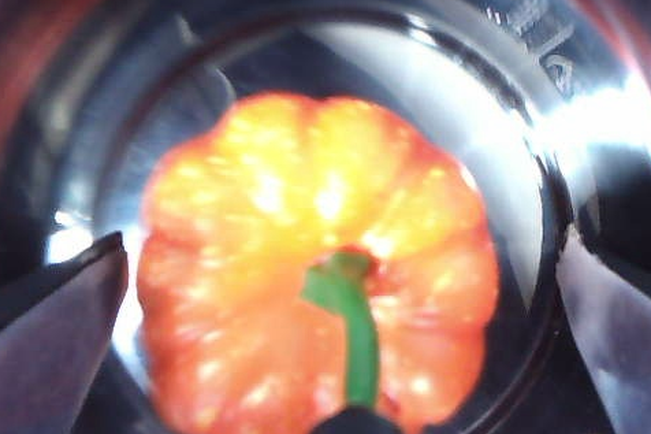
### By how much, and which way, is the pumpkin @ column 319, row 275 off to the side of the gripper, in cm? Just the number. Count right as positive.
-0.4

